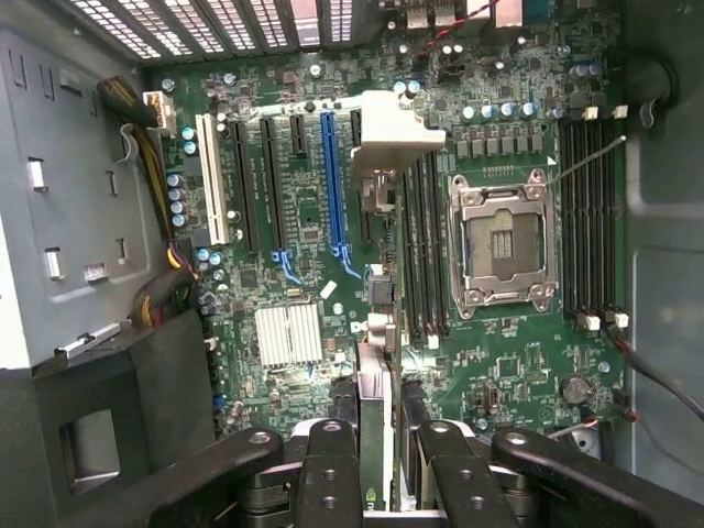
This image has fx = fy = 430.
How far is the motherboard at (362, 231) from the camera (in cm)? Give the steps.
True span ~ 30.5 cm
Endpoints: (193, 246), (622, 209)
Span in the image = sqrt((622 - 193)**2 + (246 - 209)**2) = 431 px
Distance = focal length * true span / span in the image = 430 * 30.5 / 431 = 30.4 cm
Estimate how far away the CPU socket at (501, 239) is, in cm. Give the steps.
True span ~ 8.3 cm
Endpoints: (497, 186), (506, 303)
Span in the image = sqrt((506 - 497)**2 + (303 - 186)**2) = 117 px
Distance = focal length * true span / span in the image = 430 * 8.3 / 117 = 30.5 cm
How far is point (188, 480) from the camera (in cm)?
8.5
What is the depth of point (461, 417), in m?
0.327
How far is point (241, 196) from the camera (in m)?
0.291
